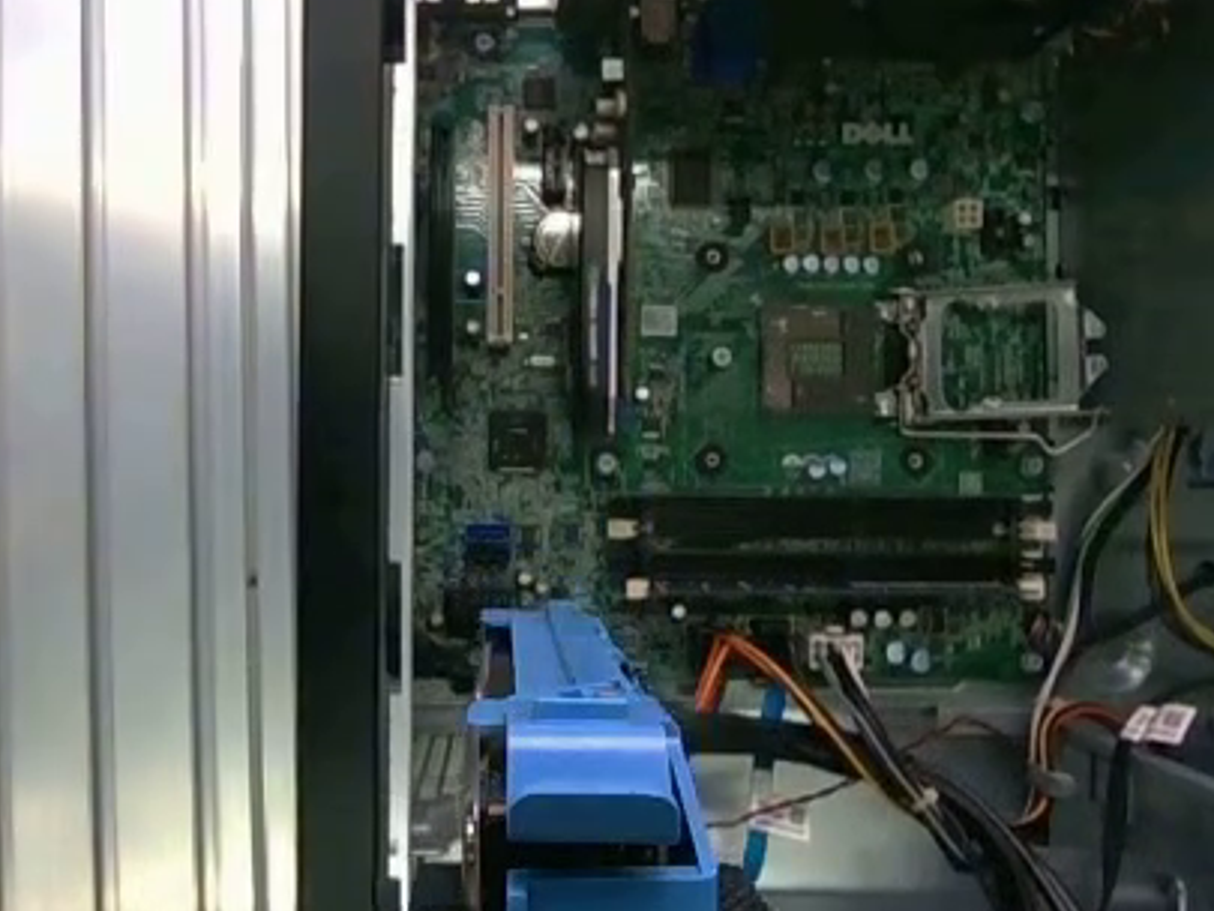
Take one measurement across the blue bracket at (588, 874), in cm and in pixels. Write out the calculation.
Real size ≈ 2.1 cm
Edge pixels: (508, 881), (714, 865)
Apparent size = √((714 - 508)² + (881 - 865)²) = 207 px
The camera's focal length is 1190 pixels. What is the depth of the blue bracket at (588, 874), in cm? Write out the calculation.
Distance from the camera = focal length × real size / apparent size = 1190 × 2.1 / 207 = 12.1 cm
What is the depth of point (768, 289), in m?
0.437
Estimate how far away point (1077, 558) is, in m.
0.430
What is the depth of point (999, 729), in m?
0.437
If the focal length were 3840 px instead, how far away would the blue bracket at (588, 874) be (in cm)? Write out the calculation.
Distance from the camera = focal length × real size / apparent size = 3840 × 2.1 / 207 = 39.0 cm
